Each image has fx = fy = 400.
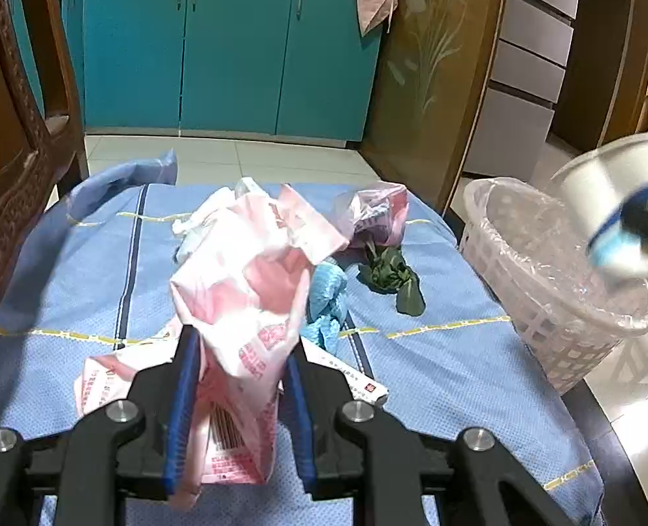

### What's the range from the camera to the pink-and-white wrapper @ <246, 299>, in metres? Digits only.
0.12

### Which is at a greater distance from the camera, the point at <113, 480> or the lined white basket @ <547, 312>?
lined white basket @ <547, 312>

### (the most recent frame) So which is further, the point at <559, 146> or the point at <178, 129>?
point at <559, 146>

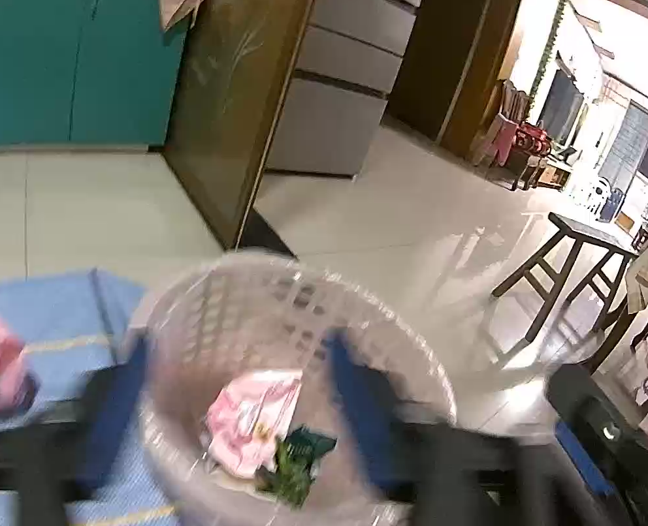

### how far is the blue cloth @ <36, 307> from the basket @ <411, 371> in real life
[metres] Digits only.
0.37

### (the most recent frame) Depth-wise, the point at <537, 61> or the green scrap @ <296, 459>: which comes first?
green scrap @ <296, 459>

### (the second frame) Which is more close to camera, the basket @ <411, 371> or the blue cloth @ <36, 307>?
blue cloth

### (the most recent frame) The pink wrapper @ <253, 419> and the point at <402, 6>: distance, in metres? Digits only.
1.93

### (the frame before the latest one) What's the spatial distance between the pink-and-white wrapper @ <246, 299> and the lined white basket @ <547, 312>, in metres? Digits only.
0.30

